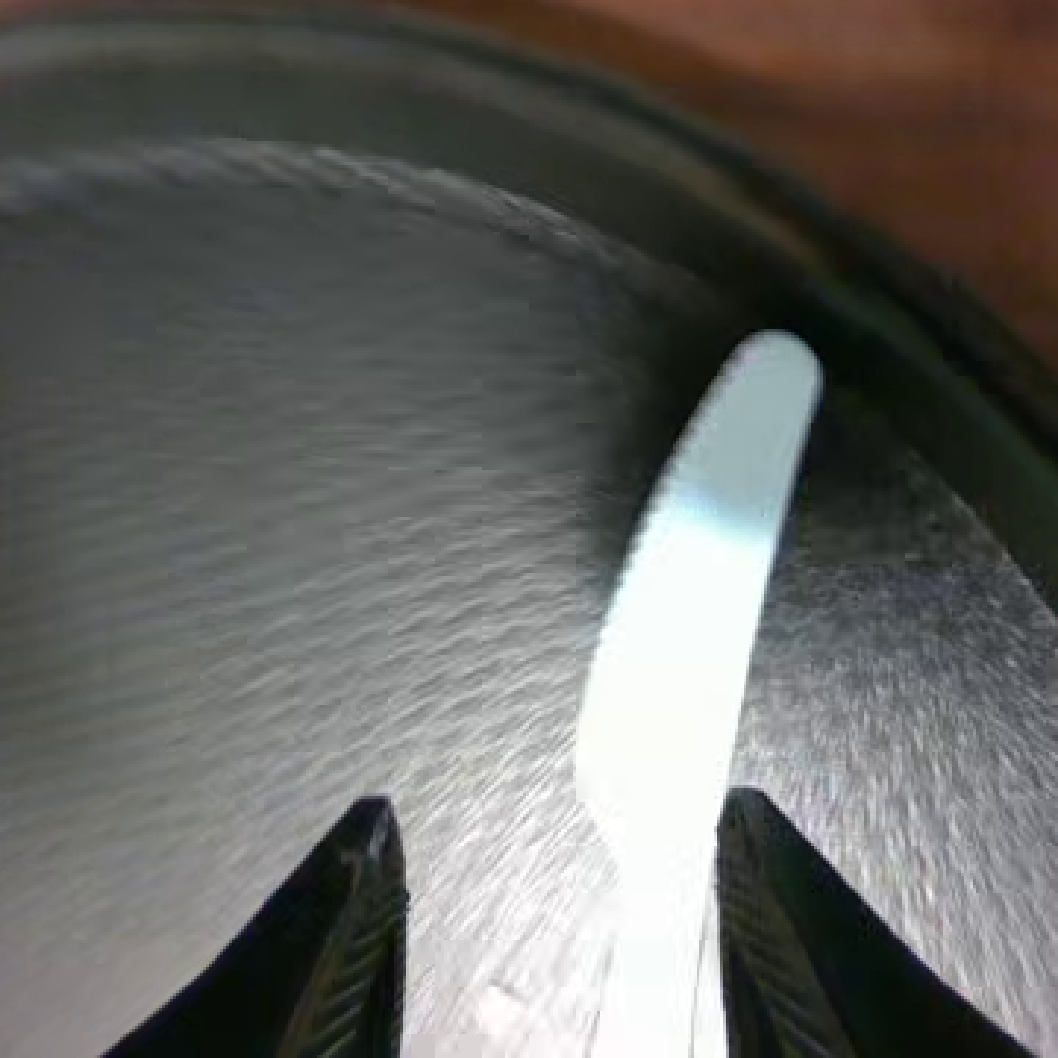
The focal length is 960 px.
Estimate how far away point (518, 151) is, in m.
0.139
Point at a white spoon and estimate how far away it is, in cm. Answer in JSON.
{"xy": [683, 589], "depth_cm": 13.5}
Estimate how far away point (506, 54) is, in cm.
13.8
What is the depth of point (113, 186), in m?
0.152
